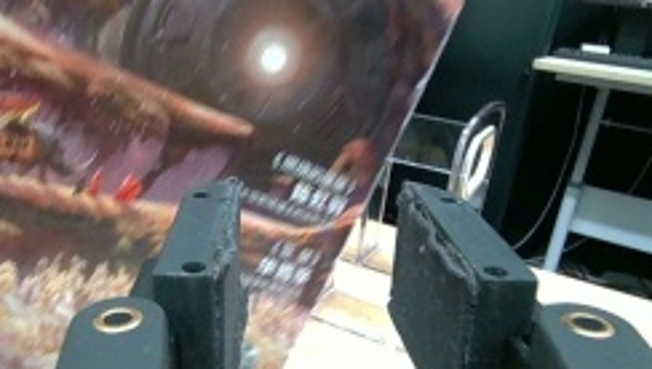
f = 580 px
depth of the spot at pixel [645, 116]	175 cm
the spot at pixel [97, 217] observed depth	22 cm
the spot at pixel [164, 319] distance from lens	7 cm
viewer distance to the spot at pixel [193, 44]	21 cm
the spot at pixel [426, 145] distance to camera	47 cm
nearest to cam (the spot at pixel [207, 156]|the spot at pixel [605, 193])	The spot at pixel [207, 156]
